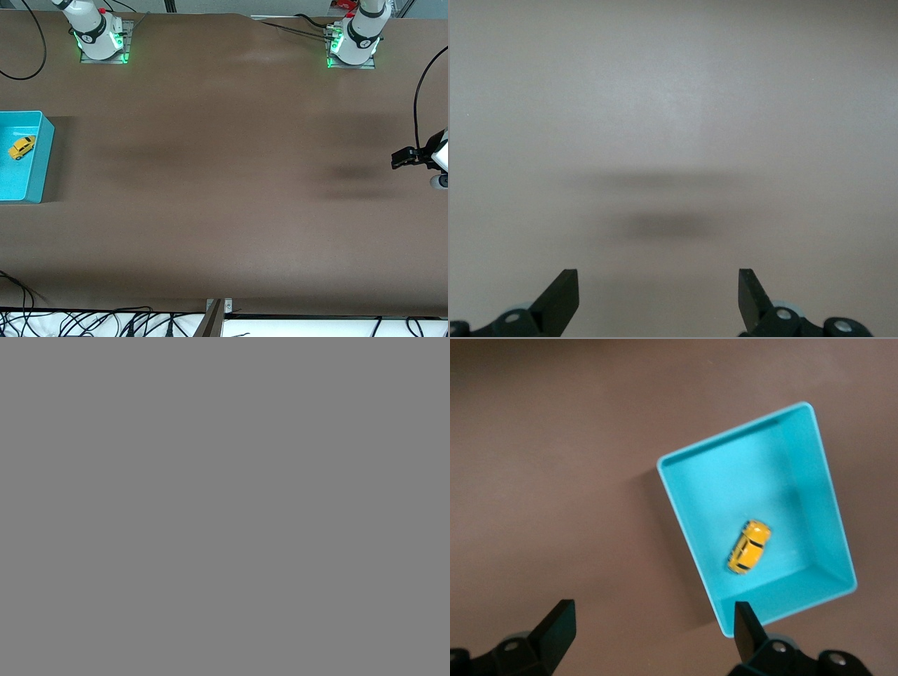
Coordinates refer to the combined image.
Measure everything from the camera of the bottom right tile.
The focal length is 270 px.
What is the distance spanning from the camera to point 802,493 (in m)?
0.509

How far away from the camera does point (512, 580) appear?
0.521 m

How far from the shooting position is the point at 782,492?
52.0cm

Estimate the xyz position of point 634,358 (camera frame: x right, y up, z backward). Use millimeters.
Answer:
(-70, 256, -459)

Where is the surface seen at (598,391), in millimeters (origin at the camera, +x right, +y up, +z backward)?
(-134, 201, -465)

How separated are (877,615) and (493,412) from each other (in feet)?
2.833

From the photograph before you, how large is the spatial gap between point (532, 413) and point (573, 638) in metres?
0.441

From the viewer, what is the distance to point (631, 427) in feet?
1.575

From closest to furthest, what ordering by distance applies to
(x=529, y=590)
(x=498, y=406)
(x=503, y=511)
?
(x=498, y=406) → (x=503, y=511) → (x=529, y=590)

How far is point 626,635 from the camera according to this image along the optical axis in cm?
55.8

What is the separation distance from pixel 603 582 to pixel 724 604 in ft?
0.799

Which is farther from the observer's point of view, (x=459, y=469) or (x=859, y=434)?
(x=859, y=434)

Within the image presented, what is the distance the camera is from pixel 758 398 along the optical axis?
1.585 feet

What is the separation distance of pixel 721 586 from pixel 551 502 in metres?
0.368

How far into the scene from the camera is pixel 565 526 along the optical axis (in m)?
0.507

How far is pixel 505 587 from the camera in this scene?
0.522m

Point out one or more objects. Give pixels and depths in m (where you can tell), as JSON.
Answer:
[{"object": "car", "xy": [749, 546], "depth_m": 0.501}, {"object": "bin", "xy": [731, 436]}]

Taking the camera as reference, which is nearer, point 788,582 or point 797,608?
point 797,608
